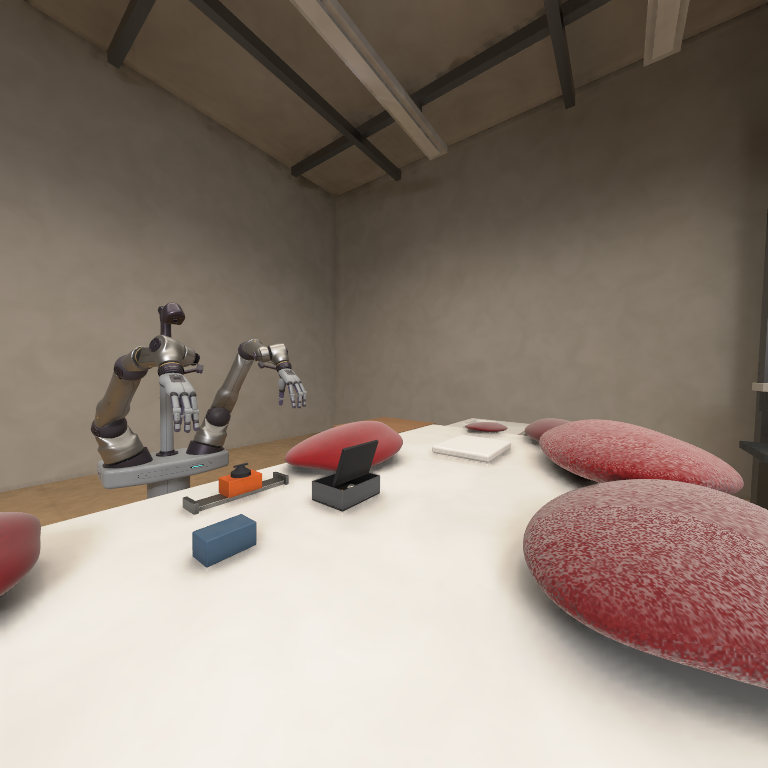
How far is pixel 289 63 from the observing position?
12.076ft

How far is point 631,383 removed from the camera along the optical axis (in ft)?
12.088

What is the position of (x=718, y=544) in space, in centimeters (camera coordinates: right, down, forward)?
(46.8, 22.5, 44.2)

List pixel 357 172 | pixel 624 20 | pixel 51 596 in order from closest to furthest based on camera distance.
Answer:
1. pixel 51 596
2. pixel 624 20
3. pixel 357 172

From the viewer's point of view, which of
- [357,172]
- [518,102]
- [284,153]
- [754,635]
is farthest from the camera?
[357,172]

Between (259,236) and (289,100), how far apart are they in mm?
1836

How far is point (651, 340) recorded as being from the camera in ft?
11.713

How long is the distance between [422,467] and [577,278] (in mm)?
3963

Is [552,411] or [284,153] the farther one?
[284,153]

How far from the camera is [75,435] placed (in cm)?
348.4

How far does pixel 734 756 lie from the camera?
0.987 ft

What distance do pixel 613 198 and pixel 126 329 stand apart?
19.794 feet

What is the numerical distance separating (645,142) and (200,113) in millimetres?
5656

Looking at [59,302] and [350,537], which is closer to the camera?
[350,537]

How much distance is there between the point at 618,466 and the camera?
2.765ft

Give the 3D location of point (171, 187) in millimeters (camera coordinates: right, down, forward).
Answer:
(-2784, -2574, 4137)

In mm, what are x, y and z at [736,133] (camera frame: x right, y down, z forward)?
(3516, -2499, 3150)

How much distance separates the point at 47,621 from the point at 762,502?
4.524 m

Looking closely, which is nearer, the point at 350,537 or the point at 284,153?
the point at 350,537

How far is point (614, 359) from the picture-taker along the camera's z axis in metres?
3.775

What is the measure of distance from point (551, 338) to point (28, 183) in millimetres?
6012

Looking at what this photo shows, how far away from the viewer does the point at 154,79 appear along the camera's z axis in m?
3.909

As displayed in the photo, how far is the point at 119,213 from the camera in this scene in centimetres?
372.1
